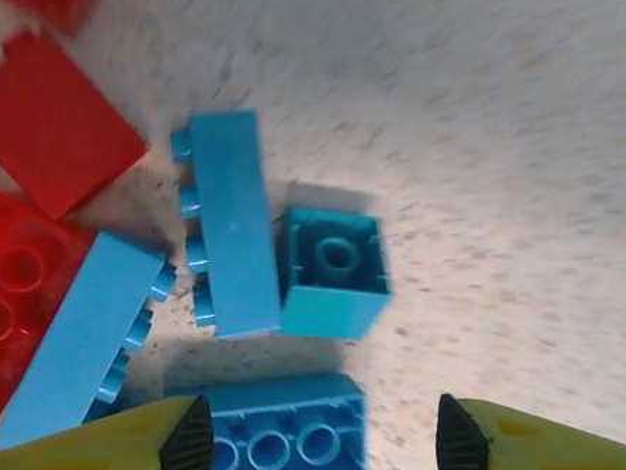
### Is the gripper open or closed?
It is open.

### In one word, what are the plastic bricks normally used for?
Building

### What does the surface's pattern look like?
It is pale with a mottled, speckled pattern.

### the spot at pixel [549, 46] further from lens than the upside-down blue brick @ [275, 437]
Yep.

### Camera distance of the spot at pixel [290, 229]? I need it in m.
0.176

